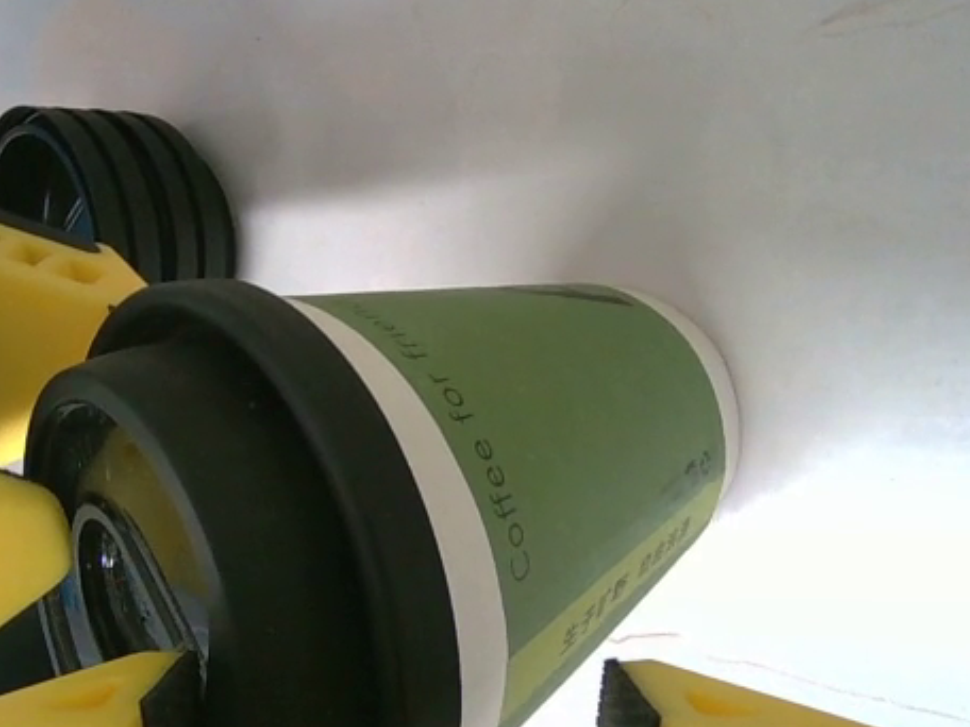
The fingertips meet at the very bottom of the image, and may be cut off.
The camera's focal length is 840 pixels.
Operator: quick check: the cup at pixel (566, 462) left or right of the tool tip
Robot: right
Operator: Still short of the cup at pixel (566, 462) after the jaws advance 1.3 cm straight ahead?
Robot: Yes.
